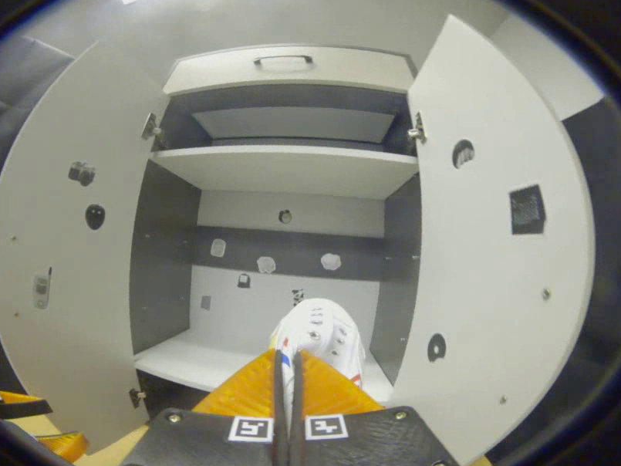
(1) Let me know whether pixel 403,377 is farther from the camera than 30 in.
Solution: no
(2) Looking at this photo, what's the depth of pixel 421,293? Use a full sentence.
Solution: The depth of pixel 421,293 is 12.6 in.
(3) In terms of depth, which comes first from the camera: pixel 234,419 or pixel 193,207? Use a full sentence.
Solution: Of pixel 234,419 and pixel 193,207, the one in front from the camera's view is pixel 234,419.
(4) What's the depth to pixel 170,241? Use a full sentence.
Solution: Along the camera's viewing axis, pixel 170,241 is 19.9 in out.
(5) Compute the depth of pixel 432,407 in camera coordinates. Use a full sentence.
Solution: The camera is separated from pixel 432,407 by 7.5 in.
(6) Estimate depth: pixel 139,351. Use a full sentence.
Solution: Along the camera's viewing axis, pixel 139,351 is 13.9 in out.
